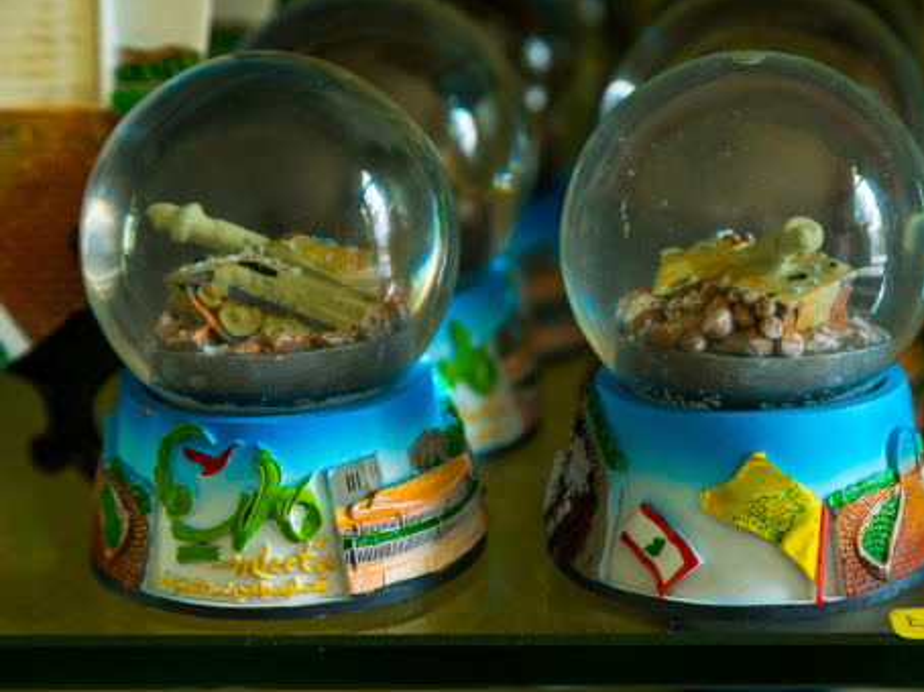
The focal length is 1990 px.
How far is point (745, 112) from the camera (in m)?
0.320
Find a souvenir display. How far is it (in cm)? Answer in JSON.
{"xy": [749, 347], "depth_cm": 31.1}
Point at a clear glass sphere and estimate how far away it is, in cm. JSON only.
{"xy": [267, 237], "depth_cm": 32.0}
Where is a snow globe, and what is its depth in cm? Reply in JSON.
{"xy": [275, 347], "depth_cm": 31.8}
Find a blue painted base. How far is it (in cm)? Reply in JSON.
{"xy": [283, 505], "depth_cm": 31.3}
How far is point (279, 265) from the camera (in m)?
0.319
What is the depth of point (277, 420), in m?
0.314
